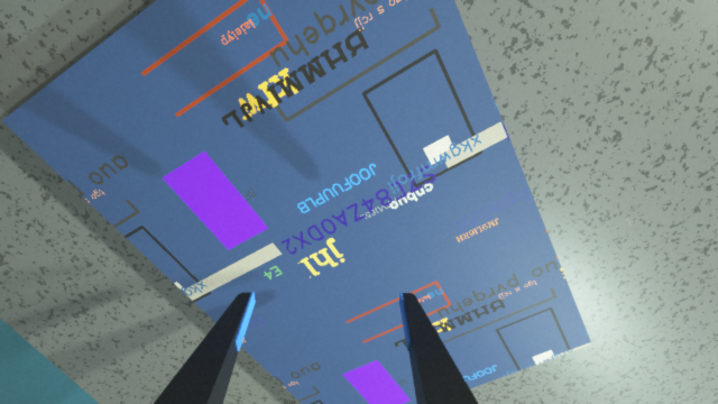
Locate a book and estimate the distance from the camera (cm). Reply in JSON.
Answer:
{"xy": [316, 184], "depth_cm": 15.5}

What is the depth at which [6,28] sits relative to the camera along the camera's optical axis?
0.136 meters

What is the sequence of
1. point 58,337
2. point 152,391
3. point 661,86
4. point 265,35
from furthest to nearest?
point 152,391, point 58,337, point 661,86, point 265,35

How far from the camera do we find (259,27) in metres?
0.127

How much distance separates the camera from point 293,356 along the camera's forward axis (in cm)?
20.4

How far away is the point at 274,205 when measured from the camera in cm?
16.0

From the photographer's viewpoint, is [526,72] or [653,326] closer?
[526,72]

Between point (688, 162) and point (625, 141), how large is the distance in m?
0.034

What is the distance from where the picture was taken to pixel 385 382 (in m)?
0.216

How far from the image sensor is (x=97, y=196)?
156 mm

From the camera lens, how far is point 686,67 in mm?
147

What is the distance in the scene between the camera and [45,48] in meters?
0.139

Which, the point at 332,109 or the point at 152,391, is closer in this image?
the point at 332,109

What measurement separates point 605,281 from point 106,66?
0.835ft

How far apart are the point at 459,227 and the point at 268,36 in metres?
0.112

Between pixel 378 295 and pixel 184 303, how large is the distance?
0.108 m

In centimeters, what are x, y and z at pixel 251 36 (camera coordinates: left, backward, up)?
(3.8, -12.8, 5.9)

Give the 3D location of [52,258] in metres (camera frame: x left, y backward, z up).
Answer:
(0.157, -0.184, -0.029)
